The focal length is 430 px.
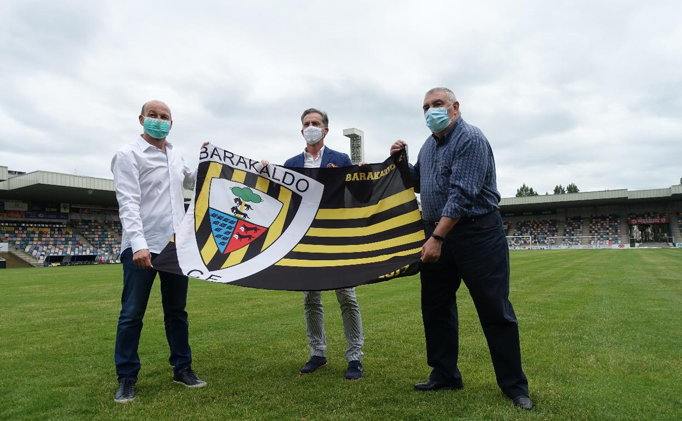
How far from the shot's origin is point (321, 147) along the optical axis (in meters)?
4.45

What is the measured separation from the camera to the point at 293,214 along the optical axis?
421 centimetres

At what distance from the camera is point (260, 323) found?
22.2ft

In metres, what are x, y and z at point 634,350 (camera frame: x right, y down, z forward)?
(3.23, 1.53, 4.75)

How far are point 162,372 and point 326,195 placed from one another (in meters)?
2.34

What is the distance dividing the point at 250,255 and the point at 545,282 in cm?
1101

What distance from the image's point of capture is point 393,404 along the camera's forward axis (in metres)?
3.16

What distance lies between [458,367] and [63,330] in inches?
228

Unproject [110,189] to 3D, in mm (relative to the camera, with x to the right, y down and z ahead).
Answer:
(-19681, -1793, 36875)

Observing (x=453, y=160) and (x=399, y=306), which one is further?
(x=399, y=306)

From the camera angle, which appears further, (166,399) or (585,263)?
(585,263)

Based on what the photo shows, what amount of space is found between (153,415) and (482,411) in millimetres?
2288

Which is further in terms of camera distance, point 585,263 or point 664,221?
point 664,221

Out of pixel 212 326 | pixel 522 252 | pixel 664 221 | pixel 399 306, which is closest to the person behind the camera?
pixel 212 326

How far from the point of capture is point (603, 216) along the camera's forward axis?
196 feet

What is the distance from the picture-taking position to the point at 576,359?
171 inches

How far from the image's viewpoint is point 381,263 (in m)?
3.62

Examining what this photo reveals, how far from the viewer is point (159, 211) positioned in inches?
151

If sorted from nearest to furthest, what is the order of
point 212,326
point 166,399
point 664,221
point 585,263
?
1. point 166,399
2. point 212,326
3. point 585,263
4. point 664,221

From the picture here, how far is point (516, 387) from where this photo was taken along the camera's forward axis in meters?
3.17

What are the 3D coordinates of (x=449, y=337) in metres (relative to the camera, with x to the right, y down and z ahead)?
(0.91, 1.07, 3.65)

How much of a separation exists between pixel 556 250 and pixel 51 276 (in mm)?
42343

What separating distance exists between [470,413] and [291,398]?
132 centimetres
